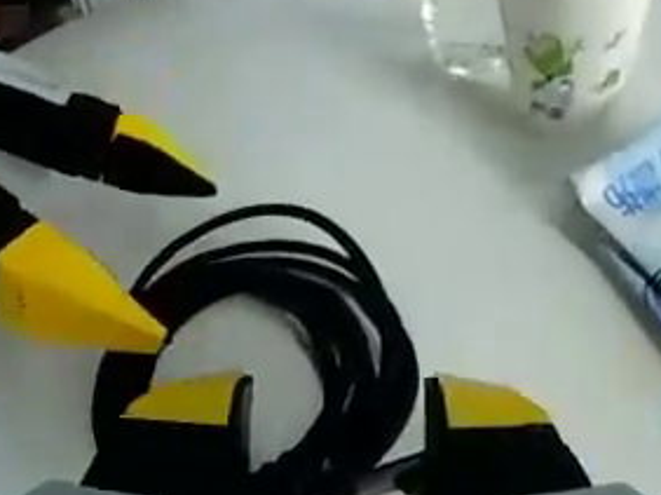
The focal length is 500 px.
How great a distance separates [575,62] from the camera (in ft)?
0.544

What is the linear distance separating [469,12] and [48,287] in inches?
8.51

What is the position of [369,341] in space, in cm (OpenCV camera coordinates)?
(1.2, 3.0, 15.7)

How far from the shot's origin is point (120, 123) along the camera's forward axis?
5.37 inches

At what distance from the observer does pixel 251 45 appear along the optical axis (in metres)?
0.327

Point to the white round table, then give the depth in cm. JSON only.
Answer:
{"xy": [308, 71], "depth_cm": 28.4}

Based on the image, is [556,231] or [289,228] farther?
[289,228]

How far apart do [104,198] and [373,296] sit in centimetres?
15.7

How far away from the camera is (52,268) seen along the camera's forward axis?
0.285 ft

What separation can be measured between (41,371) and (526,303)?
185 millimetres

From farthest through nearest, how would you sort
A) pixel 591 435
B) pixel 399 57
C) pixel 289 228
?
1. pixel 399 57
2. pixel 289 228
3. pixel 591 435

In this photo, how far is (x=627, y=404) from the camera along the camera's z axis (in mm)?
125

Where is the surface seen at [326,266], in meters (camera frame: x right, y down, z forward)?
(-0.001, 0.007, 0.179)

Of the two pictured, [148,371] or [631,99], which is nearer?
[148,371]

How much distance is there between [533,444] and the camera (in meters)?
0.085

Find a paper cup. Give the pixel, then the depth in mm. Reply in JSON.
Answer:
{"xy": [573, 24], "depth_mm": 153}

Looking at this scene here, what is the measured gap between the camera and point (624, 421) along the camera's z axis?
0.122 metres

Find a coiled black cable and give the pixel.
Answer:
[273, 329]

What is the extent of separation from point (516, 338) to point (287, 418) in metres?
0.075

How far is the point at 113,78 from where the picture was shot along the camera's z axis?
34.2 cm
